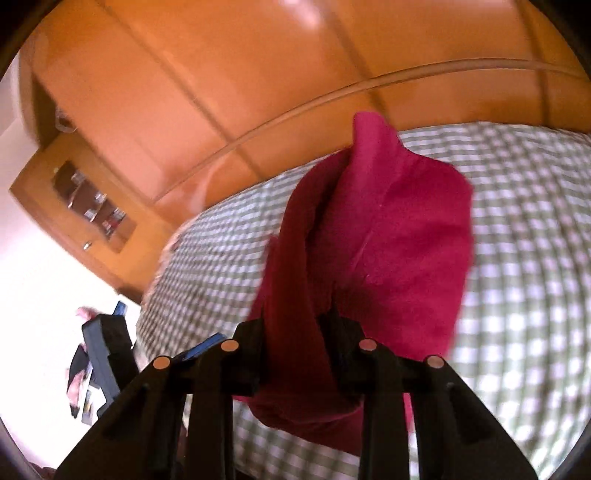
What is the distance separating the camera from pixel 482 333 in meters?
0.135

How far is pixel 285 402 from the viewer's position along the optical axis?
2.92 inches

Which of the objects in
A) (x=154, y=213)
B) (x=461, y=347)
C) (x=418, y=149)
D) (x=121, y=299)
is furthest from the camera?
(x=121, y=299)

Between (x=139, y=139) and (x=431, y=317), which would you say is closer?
(x=431, y=317)

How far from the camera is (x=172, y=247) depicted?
2.280ft

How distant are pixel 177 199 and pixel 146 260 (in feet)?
5.160

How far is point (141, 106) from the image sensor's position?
1.605ft

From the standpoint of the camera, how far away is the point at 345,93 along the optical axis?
0.358 m

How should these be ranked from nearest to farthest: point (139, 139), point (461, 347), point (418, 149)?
1. point (461, 347)
2. point (418, 149)
3. point (139, 139)

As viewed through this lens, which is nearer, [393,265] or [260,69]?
[393,265]

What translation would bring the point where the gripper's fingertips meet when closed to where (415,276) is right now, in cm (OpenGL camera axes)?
(9.8, 1.5, -4.2)

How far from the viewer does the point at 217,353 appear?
73 mm

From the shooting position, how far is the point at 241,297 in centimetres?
34.4

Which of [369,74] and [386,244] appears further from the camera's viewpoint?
[369,74]

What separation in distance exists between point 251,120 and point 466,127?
0.457 meters

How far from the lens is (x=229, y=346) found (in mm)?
76

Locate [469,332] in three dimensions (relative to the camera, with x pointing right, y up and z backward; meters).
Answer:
(0.146, -0.069, -0.144)

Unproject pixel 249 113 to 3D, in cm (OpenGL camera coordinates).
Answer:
(-10.7, 31.7, -46.1)

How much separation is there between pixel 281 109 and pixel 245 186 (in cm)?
30.4

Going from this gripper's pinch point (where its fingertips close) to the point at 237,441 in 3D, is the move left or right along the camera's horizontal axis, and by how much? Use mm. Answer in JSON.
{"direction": "left", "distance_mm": 66}

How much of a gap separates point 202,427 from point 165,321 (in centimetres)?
48.9

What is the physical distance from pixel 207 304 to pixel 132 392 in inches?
14.18

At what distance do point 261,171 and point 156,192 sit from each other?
621 millimetres

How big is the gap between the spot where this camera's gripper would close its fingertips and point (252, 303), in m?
0.206

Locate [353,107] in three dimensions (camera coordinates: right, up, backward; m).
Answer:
(0.113, 0.279, -0.379)

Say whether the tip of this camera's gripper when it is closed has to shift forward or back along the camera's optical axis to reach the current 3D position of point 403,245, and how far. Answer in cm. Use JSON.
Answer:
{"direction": "forward", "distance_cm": 5.4}

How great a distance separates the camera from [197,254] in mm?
538
